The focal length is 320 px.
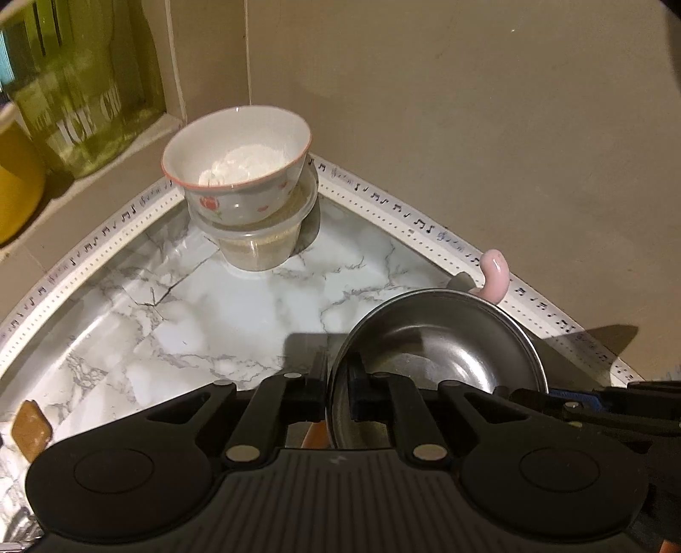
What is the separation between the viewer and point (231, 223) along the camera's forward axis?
22.4 centimetres

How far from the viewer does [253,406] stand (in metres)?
0.081

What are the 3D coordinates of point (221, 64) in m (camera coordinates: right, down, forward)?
(-0.104, -0.195, 0.224)

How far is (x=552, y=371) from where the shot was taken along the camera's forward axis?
24.1cm

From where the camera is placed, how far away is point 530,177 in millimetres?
170

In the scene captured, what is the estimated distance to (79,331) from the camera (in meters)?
0.233

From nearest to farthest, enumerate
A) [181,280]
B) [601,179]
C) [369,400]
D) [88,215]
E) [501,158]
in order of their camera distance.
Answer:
[369,400], [601,179], [501,158], [88,215], [181,280]

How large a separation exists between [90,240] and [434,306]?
0.279 m

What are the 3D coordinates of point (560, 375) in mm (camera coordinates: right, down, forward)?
(205, 85, 235)

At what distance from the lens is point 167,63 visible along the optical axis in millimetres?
192

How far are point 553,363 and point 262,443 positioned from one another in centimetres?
27.0

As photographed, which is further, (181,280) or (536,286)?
(181,280)

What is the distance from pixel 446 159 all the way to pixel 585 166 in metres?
0.098

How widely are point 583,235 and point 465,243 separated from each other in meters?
0.099

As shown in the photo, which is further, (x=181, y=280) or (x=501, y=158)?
(x=181, y=280)

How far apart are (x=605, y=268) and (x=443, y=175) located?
13.8cm

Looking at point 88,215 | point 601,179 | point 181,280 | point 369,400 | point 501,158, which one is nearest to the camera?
point 369,400

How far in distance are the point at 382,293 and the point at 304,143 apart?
15.1cm

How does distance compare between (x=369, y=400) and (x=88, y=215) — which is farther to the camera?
(x=88, y=215)

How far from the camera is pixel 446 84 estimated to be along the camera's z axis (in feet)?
0.538

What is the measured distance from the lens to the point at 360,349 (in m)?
0.164

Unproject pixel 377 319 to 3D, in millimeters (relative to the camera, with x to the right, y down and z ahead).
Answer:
(20, 19, 164)

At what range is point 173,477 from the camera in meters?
0.047
